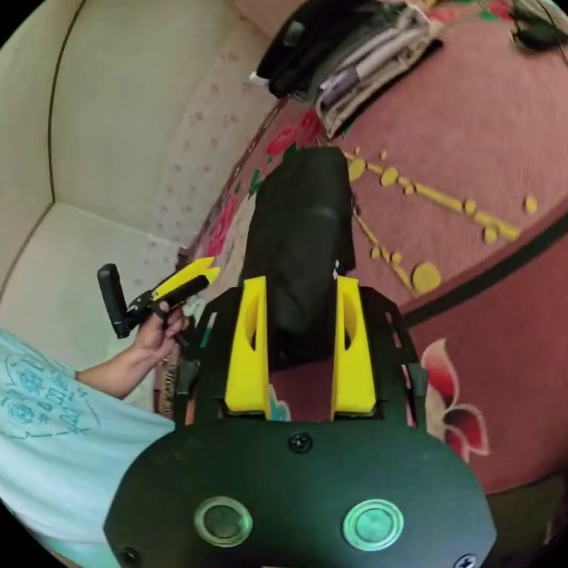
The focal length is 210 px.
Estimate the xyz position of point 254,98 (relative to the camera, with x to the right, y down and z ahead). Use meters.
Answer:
(-0.300, -1.696, 1.494)

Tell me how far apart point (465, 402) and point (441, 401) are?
0.100 feet

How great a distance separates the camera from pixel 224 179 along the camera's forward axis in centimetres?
220.8

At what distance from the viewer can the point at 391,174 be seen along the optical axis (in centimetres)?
33.0

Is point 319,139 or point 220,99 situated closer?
point 319,139

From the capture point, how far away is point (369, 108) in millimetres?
431

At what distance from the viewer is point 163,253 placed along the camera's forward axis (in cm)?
276.0

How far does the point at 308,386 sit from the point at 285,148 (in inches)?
39.75

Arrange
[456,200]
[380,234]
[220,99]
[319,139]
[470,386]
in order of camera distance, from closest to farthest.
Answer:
1. [470,386]
2. [456,200]
3. [380,234]
4. [319,139]
5. [220,99]

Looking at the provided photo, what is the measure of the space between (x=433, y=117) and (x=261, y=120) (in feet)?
6.44

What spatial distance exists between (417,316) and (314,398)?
22.9 centimetres

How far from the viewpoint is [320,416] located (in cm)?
32.2

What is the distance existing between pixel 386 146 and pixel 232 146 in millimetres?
2049

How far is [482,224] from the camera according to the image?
184 mm

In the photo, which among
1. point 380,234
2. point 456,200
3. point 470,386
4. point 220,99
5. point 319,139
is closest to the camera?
point 470,386

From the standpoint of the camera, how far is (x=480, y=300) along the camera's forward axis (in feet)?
0.58

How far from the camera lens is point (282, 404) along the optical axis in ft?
1.34

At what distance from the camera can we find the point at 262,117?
5.404ft

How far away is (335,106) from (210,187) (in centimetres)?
217.9

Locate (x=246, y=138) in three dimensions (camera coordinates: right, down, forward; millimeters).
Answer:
(-394, -1455, 1831)

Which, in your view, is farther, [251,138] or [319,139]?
[251,138]

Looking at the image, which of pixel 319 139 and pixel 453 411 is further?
pixel 319 139

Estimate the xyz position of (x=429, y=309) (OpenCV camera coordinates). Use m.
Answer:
(0.183, 0.033, 0.227)
